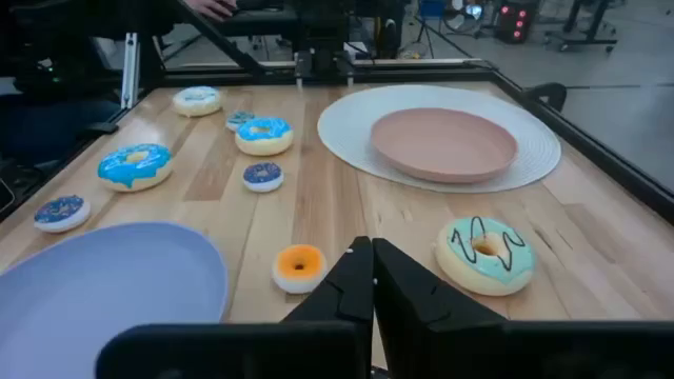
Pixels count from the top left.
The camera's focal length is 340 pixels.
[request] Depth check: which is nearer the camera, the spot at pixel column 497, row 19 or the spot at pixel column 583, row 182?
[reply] the spot at pixel column 583, row 182
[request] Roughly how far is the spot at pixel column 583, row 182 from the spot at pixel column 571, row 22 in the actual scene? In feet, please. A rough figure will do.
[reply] 15 ft
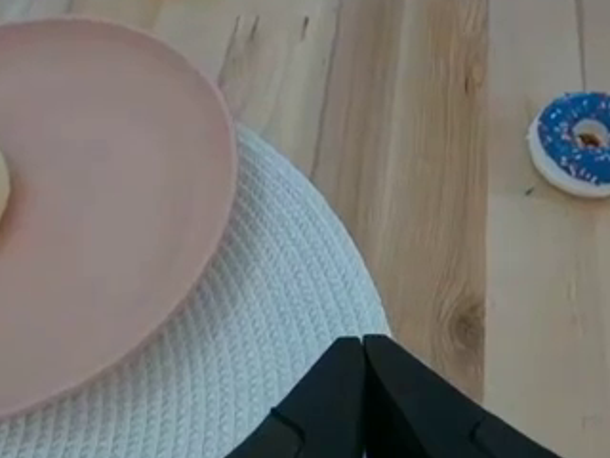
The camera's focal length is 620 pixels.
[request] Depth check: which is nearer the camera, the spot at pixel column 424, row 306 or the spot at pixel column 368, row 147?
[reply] the spot at pixel column 424, row 306
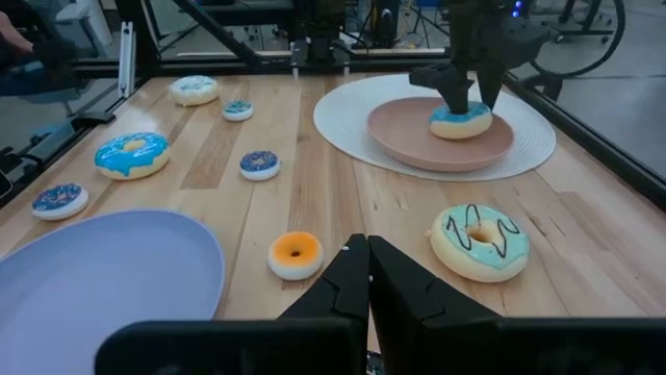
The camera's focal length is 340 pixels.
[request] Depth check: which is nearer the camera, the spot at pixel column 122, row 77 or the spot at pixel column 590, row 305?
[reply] the spot at pixel column 590, row 305
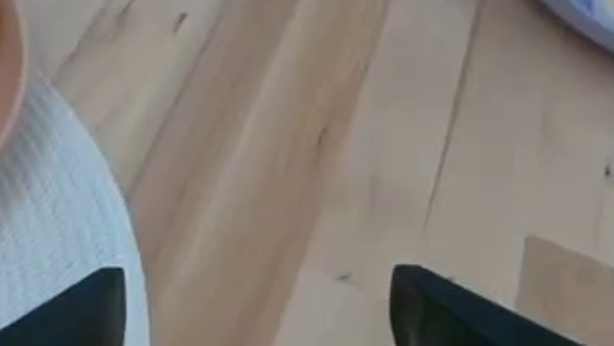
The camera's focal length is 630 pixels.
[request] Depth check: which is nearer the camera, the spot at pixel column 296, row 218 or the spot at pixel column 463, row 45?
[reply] the spot at pixel column 296, row 218
